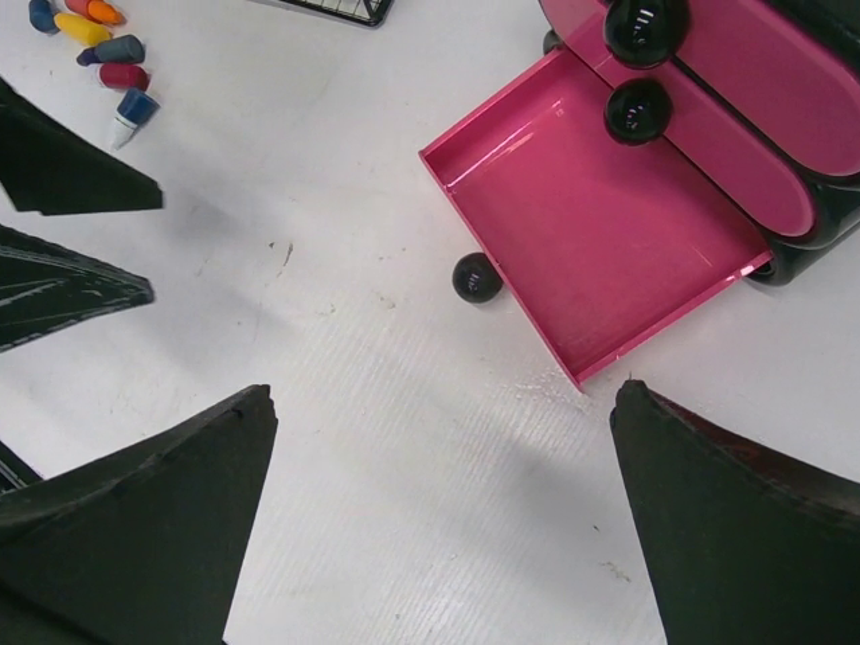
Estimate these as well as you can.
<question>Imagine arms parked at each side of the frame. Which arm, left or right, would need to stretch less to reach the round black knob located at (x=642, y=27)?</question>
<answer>Right</answer>
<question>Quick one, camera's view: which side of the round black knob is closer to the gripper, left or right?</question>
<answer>Left</answer>
